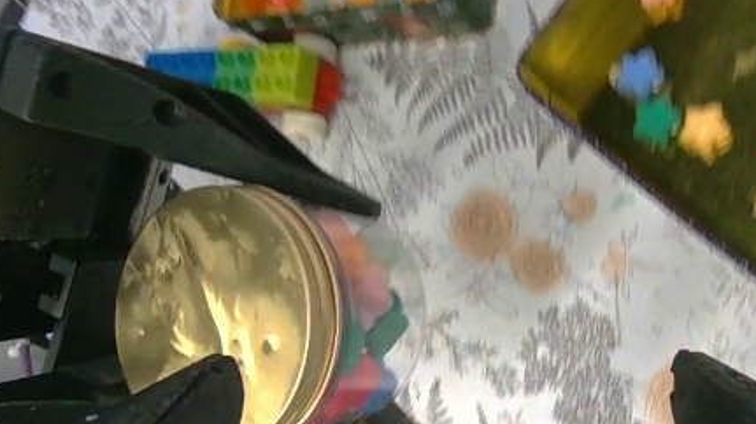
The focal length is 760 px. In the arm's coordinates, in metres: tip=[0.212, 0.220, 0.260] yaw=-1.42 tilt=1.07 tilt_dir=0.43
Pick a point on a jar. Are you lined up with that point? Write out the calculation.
Jar: pixel (230, 314)
Where the gripper would land, going straight down: (687, 373)
Gap right in the picture ≈ -0.092 m
Gap up in the picture ≈ 0.017 m
Picture right, in the arm's axes = (cos(yaw), sin(yaw)) = (cos(-1.42), sin(-1.42)) = (0.150, -0.989)
Picture up, in the arm's axes = (-sin(yaw), cos(yaw)) = (0.989, 0.150)
Move = gap right × picture right + gap up × picture up = -0.092 × (0.150, -0.989) + 0.017 × (0.989, 0.150) = (0.003, 0.094) m
New position = tip + move = (0.212, 0.220) + (0.003, 0.094) = (0.215, 0.314) m
Distance to move = √(0.003² + 0.094²) = 0.094 m
Lined up (within 0.02 m)? 0.094 ≥ 0.02, so no
